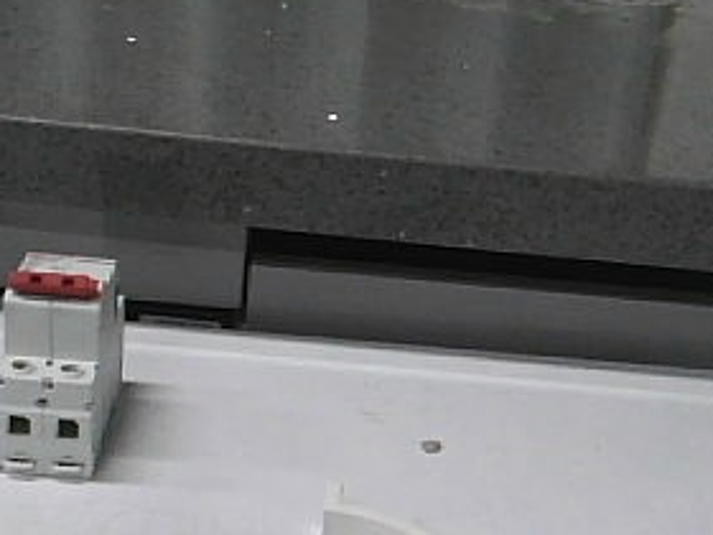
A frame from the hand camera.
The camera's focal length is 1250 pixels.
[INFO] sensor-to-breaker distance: 0.453 m
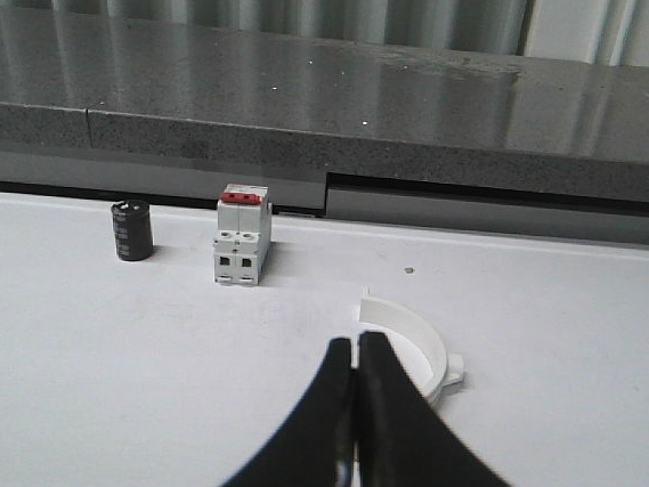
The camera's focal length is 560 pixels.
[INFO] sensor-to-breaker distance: 0.453 m
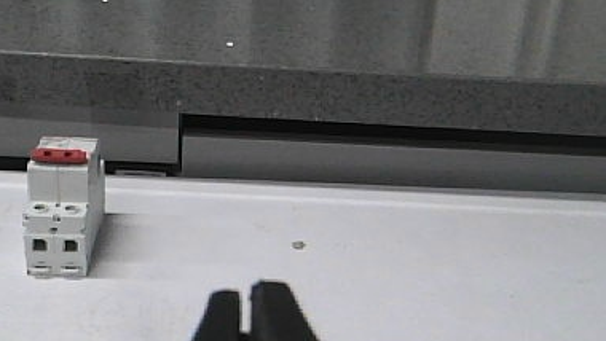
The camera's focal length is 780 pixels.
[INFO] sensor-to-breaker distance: 0.451 m
